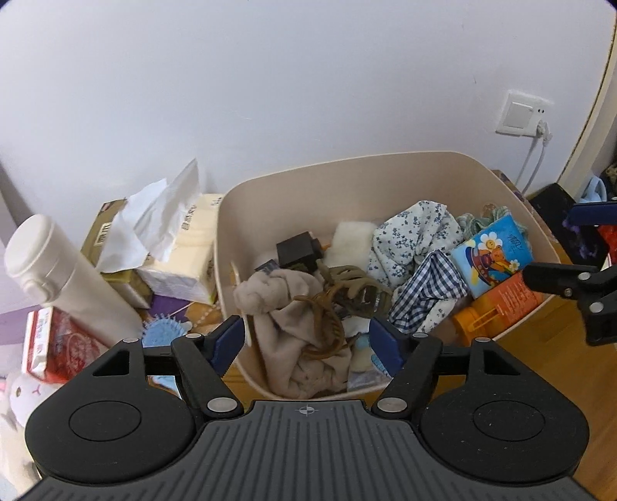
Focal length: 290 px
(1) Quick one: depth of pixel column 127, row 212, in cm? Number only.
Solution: 30.9
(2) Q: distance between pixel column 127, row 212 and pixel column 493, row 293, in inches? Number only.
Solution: 15.9
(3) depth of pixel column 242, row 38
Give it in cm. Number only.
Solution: 23.5
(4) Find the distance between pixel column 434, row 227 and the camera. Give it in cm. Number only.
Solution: 24.9
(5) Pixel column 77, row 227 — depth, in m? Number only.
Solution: 0.348
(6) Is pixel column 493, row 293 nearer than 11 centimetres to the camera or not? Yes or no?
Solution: No.
